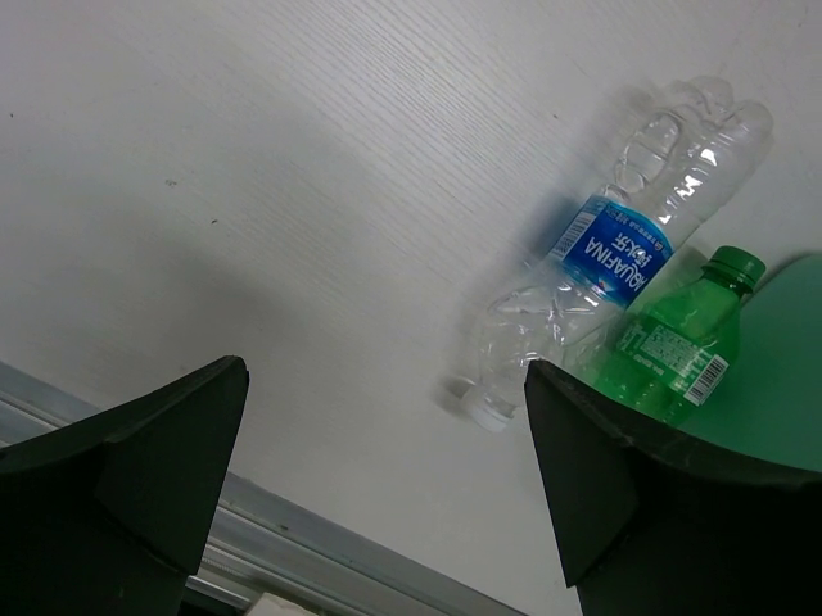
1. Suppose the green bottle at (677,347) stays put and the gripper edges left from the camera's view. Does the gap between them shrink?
No
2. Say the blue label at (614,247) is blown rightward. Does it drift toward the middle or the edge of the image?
The edge
